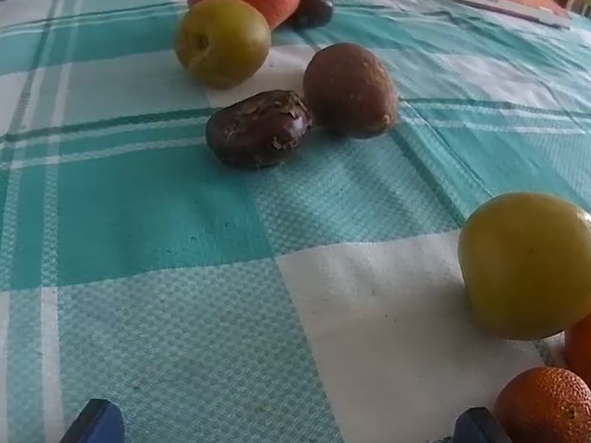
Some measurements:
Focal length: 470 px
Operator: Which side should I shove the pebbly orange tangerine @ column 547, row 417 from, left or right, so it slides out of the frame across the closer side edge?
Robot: left
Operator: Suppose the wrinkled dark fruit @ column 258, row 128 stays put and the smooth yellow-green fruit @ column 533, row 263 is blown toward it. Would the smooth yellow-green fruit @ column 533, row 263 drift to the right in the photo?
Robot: no
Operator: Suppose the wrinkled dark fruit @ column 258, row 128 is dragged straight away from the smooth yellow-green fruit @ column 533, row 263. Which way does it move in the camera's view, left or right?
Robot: left
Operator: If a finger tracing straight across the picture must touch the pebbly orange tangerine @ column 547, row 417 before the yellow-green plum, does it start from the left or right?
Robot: right
